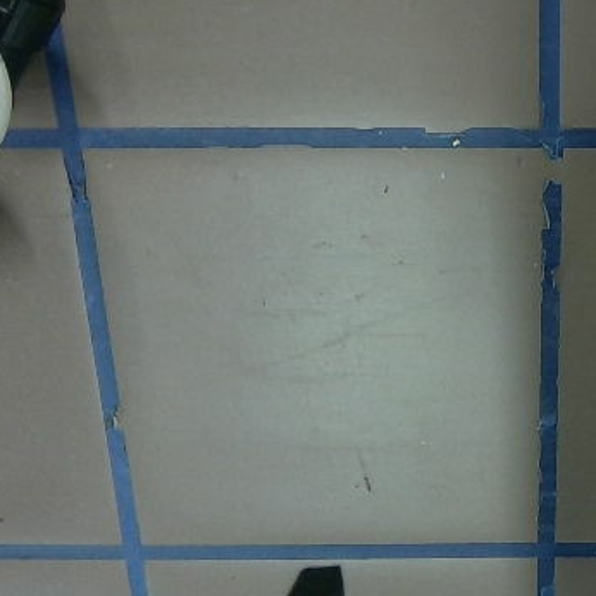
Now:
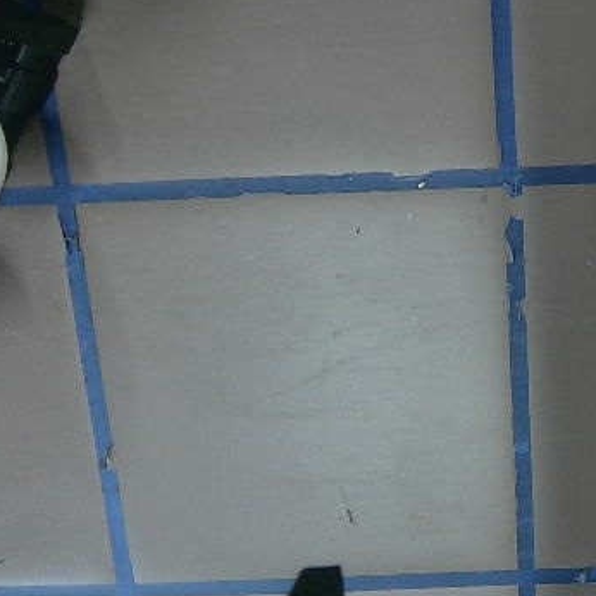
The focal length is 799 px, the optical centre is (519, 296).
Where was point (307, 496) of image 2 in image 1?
[323, 463]
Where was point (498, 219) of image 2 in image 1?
[536, 183]
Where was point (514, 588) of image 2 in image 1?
[532, 560]
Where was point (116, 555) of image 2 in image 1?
[122, 516]
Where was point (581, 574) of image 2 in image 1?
out of view
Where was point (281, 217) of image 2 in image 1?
[305, 172]
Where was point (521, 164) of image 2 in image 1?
[563, 125]
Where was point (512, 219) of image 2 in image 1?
[550, 183]
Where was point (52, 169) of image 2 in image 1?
[58, 110]
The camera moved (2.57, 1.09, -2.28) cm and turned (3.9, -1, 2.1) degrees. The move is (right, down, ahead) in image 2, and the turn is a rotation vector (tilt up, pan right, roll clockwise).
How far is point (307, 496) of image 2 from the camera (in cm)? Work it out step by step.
Match in image 1: (323, 463)
Lens distortion: small
Corrected for the turn = (323, 463) rotated by (-3.9, 1, -2.1) degrees = (342, 527)
Disparity in x = 342 − 307 = 35 px
Pixels from centre = 342 − 519 = -177 px
Depth = (focal length × move right − pixels from centre × move ahead) / disparity = (799 × 2.57 − (-177) × (-2.28)) / 35 = (2053.43 − 403.56) / 35 = 1649.87 / 35 = 47.1 cm
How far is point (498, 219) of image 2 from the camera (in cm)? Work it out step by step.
Match in image 1: (536, 183)
Lens distortion: small
Corrected for the turn = (536, 183) rotated by (-3.9, 1, -2.1) degrees = (547, 237)
Disparity in x = 547 − 498 = 49 px
Pixels from centre = 547 − 519 = 28 px
Depth = (focal length × move right − pixels from centre × move ahead) / disparity = (799 × 2.57 − 28 × (-2.28)) / 49 = (2053.43 − (-63.84)) / 49 = 2117.27 / 49 = 43.2 cm
